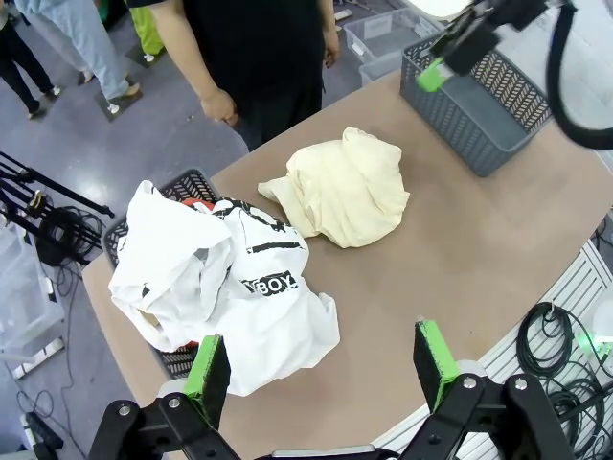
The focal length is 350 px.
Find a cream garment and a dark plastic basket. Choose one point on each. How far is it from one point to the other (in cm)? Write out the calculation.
Cream garment: pixel (341, 191), depth ~ 60.0 cm
Dark plastic basket: pixel (488, 112), depth ~ 69.5 cm
Gap across the image ~ 41.8 cm
Depth gap = 69.5 - 60.0 = 9.5 cm
Straight-line distance = sqrt(gap across the image**2 + depth gap**2) = sqrt(41.8**2 + 9.5**2) = 42.9 cm
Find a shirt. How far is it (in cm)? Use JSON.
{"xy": [261, 47], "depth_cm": 71.4}
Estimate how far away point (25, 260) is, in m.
1.51
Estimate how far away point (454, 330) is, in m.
0.56
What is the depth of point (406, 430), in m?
0.62
